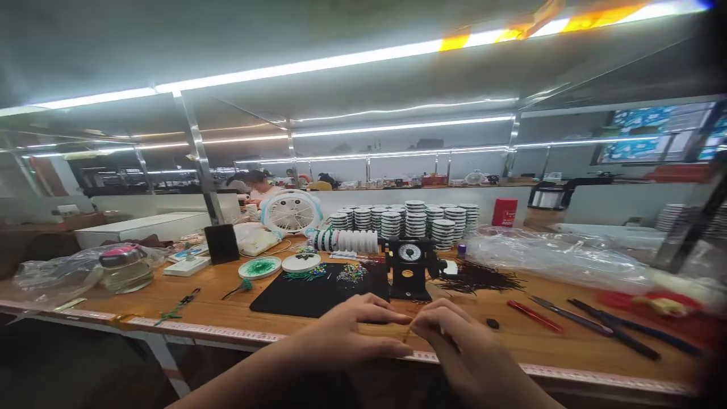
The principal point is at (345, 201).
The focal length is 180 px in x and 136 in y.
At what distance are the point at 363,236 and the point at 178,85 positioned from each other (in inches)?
28.05

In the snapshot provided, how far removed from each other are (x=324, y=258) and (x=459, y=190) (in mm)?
757

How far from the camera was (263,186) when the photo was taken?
1.705m

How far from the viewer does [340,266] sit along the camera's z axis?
1.784 ft

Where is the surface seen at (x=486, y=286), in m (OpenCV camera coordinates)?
(0.344, 0.276, 0.437)

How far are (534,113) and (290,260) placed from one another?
1497mm

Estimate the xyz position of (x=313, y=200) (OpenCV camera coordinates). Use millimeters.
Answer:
(-150, -6, 811)

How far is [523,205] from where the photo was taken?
761mm

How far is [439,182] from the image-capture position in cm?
304.9

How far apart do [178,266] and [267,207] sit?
37.3 cm

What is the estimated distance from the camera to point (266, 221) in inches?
30.85

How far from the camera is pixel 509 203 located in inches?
27.87

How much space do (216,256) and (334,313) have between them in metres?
0.583

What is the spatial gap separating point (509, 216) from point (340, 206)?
0.707m

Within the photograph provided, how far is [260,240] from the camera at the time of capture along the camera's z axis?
67.9cm

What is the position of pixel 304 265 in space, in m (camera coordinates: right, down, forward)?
(-0.129, 0.263, 0.556)

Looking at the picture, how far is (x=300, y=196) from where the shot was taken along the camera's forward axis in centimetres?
80.1

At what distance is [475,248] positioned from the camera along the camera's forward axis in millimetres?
541
